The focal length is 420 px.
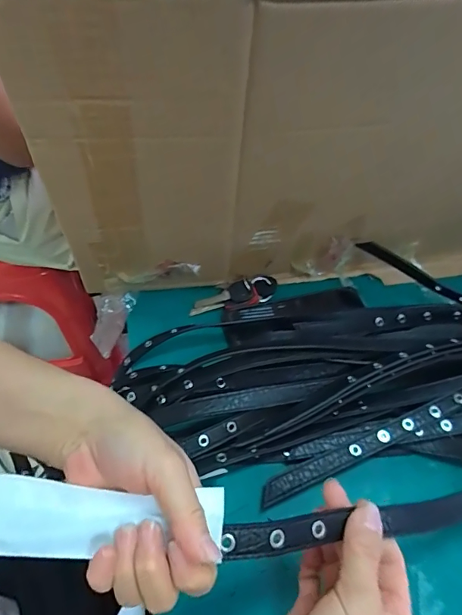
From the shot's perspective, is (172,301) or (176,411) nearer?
(176,411)

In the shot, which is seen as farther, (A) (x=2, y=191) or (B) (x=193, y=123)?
(A) (x=2, y=191)

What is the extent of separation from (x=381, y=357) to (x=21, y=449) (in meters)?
0.330

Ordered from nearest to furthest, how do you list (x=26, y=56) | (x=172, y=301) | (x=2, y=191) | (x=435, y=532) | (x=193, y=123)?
(x=26, y=56), (x=193, y=123), (x=435, y=532), (x=172, y=301), (x=2, y=191)

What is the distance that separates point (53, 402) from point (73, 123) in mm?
200

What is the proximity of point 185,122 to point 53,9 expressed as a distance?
110 millimetres

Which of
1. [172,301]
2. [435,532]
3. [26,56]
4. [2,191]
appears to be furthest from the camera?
[2,191]

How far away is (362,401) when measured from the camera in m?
0.424

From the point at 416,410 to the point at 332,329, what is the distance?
11.2cm

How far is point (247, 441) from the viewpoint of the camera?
38.9 cm

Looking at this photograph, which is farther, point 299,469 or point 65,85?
point 299,469

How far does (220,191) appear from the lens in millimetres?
399

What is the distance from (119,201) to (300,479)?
0.299 meters

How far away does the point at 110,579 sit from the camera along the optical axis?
233mm

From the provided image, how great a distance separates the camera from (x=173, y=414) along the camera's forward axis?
391 millimetres

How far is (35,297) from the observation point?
2.809 feet

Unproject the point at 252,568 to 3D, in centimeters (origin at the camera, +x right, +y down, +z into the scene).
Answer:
(1.8, 21.4, 35.0)

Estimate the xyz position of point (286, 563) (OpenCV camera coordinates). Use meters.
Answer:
(0.046, 0.211, 0.354)

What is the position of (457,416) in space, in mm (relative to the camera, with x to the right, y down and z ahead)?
(221, 106, 413)

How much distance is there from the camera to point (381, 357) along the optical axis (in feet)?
1.410

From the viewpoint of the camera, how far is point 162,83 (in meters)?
0.294

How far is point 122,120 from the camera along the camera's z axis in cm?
31.1

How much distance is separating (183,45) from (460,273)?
450mm
